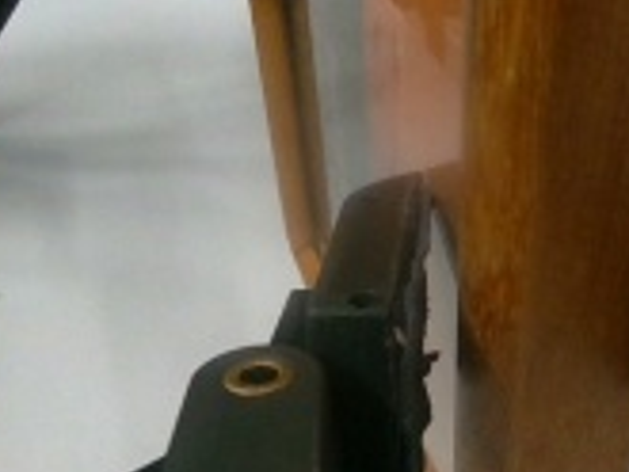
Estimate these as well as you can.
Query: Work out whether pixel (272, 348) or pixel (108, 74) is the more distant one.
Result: Pixel (108, 74)
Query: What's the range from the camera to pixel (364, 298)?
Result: 7.7 centimetres
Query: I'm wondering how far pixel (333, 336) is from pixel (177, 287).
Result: 23.8 centimetres
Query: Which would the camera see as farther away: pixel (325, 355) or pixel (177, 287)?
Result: Pixel (177, 287)
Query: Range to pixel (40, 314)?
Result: 31.9 centimetres
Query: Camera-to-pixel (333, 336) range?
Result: 7.4 centimetres
